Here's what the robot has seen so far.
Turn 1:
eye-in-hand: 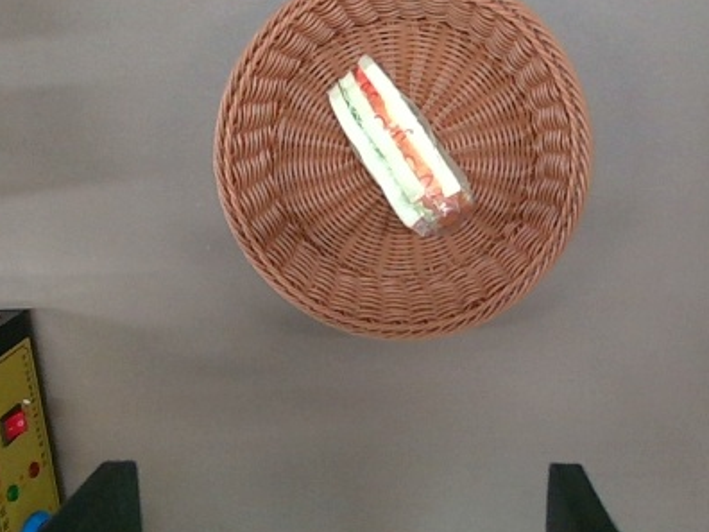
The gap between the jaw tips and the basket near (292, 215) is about 44.6 cm.
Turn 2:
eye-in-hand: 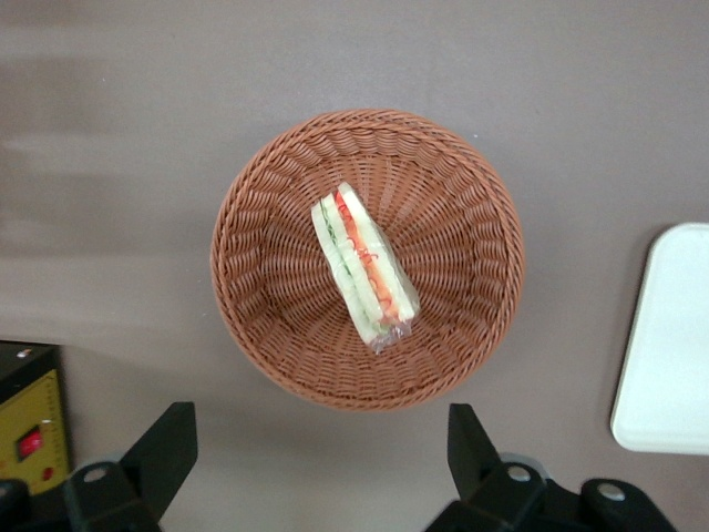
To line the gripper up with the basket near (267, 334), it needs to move 8.0 cm left.
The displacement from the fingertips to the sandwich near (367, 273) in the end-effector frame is 2.1 cm right, 1.9 cm up and 19.7 cm forward.
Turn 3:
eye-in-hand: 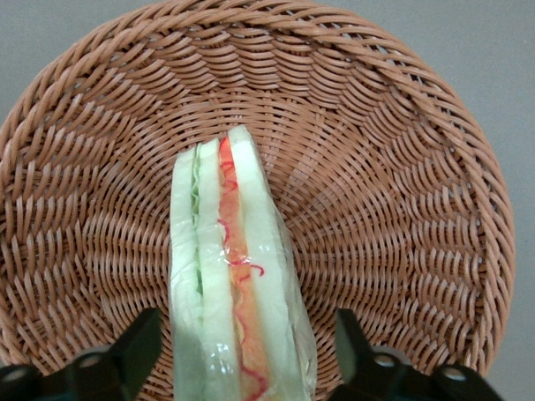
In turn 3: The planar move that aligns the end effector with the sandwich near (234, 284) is 0.5 cm left and 2.5 cm up.
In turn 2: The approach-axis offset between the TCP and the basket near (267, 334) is 27.7 cm.
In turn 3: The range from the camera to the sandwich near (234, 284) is 14.0 cm.
